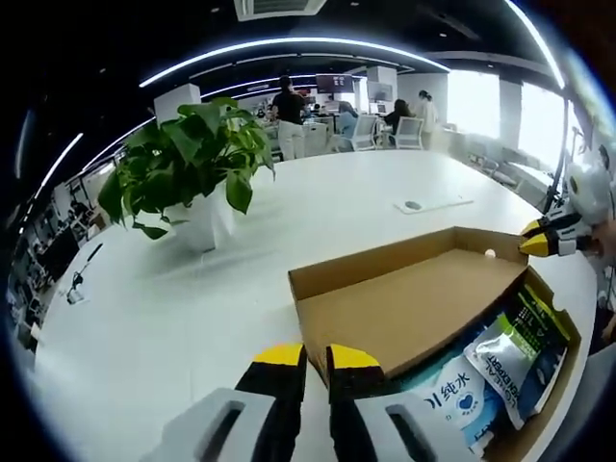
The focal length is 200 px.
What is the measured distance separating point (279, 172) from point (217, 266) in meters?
0.507

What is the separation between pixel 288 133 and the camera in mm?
2254

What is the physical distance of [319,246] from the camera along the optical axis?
36.6 centimetres

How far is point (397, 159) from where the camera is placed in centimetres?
80.2

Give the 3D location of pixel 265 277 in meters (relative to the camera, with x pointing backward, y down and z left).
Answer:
(-0.318, 0.042, 0.085)

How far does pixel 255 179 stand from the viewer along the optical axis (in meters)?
0.695

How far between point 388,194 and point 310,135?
8.245 ft

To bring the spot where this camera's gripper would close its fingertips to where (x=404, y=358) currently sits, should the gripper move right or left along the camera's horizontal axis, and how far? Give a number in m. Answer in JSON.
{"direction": "right", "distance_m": 0.067}

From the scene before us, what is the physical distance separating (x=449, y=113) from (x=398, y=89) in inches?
72.07

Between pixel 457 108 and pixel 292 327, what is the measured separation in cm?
547.2

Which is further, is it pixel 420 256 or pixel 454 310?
pixel 420 256

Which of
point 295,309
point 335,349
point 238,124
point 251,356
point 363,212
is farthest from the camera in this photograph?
point 363,212

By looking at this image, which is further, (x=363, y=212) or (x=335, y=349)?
(x=363, y=212)

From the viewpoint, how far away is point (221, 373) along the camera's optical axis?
0.640 ft

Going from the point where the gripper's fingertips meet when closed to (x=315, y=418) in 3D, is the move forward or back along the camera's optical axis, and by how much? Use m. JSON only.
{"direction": "forward", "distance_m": 0.032}

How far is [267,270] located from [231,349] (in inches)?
5.72

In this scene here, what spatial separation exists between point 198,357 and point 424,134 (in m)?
3.947

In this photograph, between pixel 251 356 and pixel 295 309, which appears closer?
pixel 251 356

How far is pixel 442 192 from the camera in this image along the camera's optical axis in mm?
527

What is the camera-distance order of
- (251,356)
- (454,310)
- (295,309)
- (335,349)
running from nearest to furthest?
(335,349), (454,310), (251,356), (295,309)

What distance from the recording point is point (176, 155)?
0.217 metres

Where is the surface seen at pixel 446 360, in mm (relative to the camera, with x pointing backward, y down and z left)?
(-148, 106, -125)

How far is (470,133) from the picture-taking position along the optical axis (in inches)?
111.36

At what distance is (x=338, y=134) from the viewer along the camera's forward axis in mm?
2469

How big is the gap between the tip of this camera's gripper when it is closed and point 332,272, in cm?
13.7

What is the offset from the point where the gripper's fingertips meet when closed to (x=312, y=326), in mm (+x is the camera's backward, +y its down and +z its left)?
(-69, 24, 3)

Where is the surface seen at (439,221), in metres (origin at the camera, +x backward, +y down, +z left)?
(-0.403, -0.069, -0.279)
